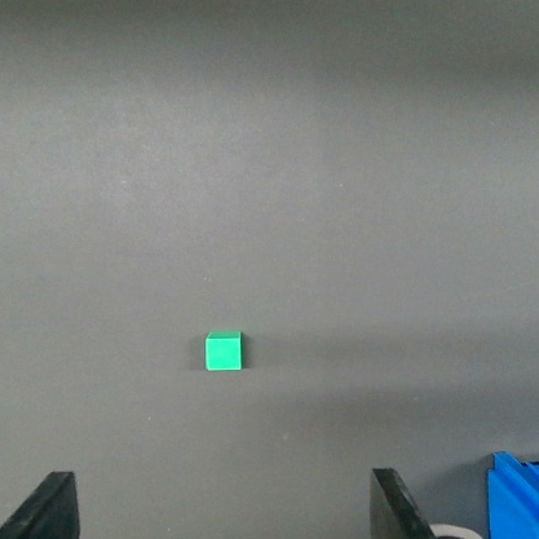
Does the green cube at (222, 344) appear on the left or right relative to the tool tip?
For the green cube at (222, 344), it's left.
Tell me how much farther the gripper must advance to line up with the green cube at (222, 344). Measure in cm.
About 37.4 cm, forward only.
